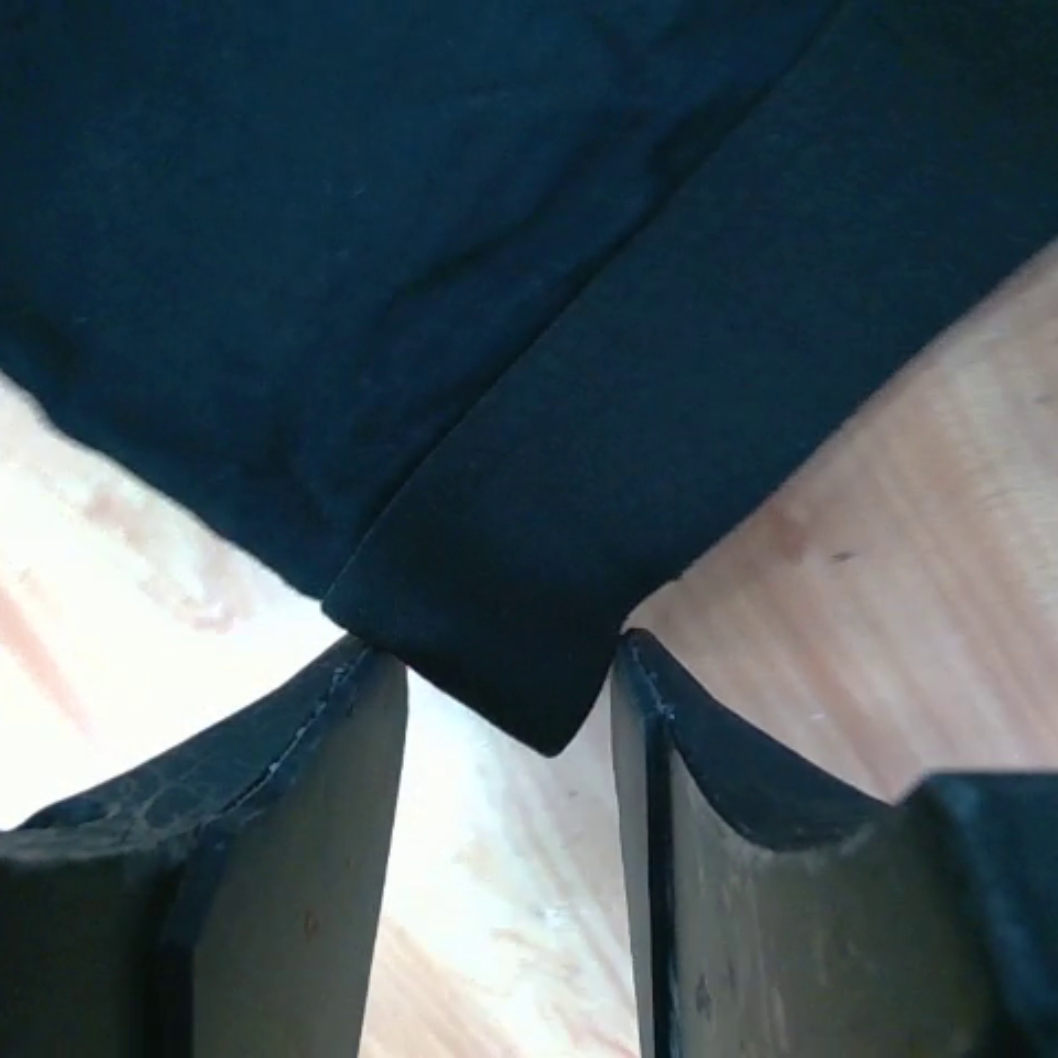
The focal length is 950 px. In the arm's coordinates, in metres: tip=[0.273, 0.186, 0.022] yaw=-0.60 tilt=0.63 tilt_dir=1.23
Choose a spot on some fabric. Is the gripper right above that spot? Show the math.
Fabric: pixel (463, 274)
Where the gripper would land: (509, 629)
Offset right in the picture ≈ -0.007 m
Offset up in the picture ≈ 0.056 m
Picture right, in the arm's axes = (cos(yaw), sin(yaw)) = (cos(-0.60), sin(-0.60)) = (0.825, -0.565)
Picture up, in the arm's axes = (-sin(yaw), cos(yaw)) = (0.565, 0.825)
Move = offset right × picture right + offset up × picture up = -0.007 × (0.825, -0.565) + 0.056 × (0.565, 0.825) = (0.026, 0.050) m
Target = tip + move = (0.273, 0.186) + (0.026, 0.050) = (0.299, 0.236) m
Length of the move = √(0.026² + 0.050²) = 0.056 m
Lined up (within 0.02 m)? 0.056 ≥ 0.02, so no
